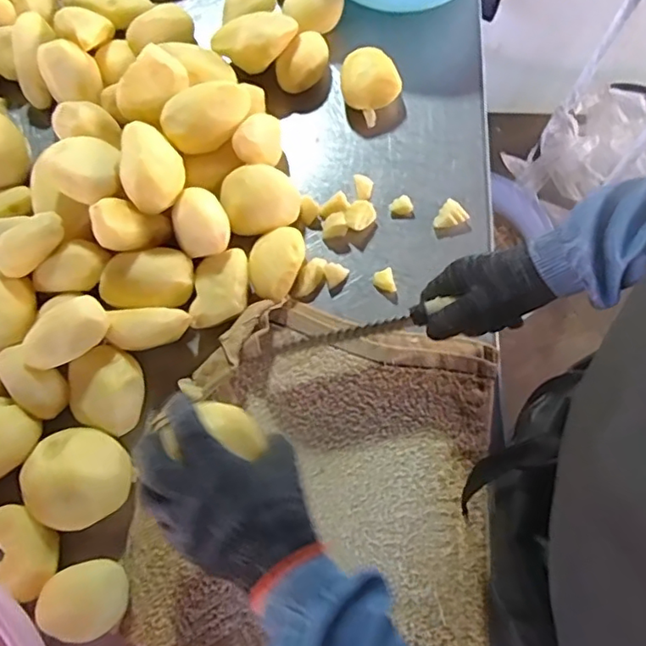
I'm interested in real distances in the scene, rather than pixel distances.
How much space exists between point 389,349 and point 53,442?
12.63 inches

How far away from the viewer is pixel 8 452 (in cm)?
50.3

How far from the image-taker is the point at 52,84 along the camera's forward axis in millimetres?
611

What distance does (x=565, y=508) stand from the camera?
0.835ft

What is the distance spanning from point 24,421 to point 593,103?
1488 mm

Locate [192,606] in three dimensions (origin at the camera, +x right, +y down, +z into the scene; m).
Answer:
(-0.112, 0.244, 0.489)

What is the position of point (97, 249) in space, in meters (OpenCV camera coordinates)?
(-0.223, -0.073, 0.565)

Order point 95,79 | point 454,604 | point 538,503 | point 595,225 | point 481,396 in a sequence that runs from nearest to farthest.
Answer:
point 538,503 < point 595,225 < point 454,604 < point 481,396 < point 95,79

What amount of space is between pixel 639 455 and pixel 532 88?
1551mm

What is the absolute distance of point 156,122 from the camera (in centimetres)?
60.3

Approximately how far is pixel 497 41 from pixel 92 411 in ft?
4.20

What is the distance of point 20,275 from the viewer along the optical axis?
21.83 inches

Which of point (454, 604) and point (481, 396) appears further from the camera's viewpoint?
point (481, 396)

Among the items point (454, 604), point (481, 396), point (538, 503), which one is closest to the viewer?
point (538, 503)

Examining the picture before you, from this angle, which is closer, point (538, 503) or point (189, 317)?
point (538, 503)

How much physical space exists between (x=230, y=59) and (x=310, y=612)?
598 mm

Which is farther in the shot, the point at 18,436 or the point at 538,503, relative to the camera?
the point at 18,436

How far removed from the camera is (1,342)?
0.54 meters

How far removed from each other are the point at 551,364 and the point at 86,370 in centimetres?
104.0

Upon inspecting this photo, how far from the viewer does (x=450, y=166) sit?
2.133 feet

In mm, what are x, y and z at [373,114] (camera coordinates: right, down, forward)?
(59, -242, 660)

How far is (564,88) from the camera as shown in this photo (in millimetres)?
1510

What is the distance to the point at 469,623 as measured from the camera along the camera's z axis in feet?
1.58
